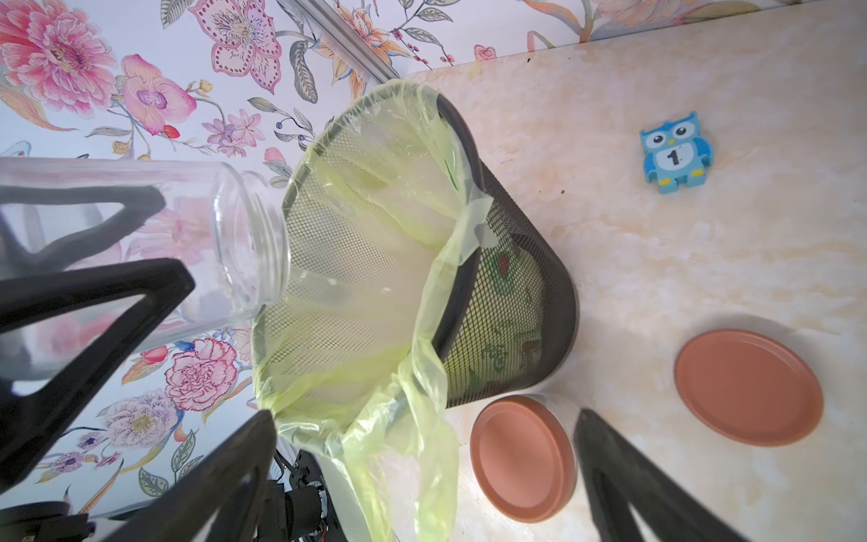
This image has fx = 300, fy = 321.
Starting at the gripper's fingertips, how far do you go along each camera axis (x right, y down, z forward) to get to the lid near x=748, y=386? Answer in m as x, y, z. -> (0.254, 0.042, 0.142)
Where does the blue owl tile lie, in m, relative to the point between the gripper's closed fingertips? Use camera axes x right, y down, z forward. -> (0.258, -0.149, 0.210)
